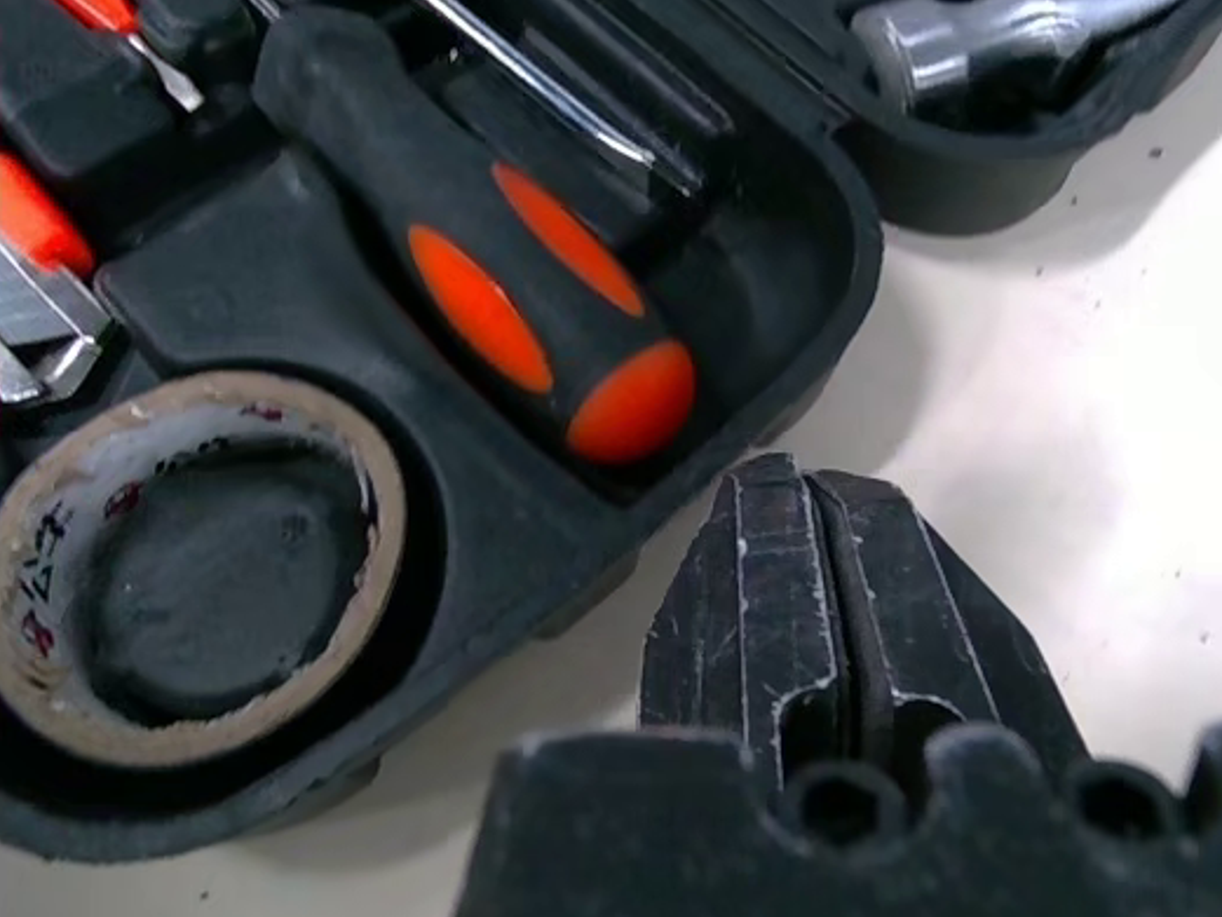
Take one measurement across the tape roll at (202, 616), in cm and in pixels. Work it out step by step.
True size ≈ 5.1 cm
Edges: (202, 376), (202, 761)
Size in pixels = 761 − 376 = 385 px
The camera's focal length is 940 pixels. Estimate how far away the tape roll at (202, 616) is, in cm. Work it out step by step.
Depth = focal length × true size / size in pixels = 940 × 5.1 / 385 = 12.5 cm
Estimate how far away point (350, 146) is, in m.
0.15
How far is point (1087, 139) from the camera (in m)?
0.16
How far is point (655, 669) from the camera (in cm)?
7.3
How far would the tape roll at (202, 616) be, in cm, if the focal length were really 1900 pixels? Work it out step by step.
Depth = focal length × true size / size in pixels = 1900 × 5.1 / 385 = 25.2 cm
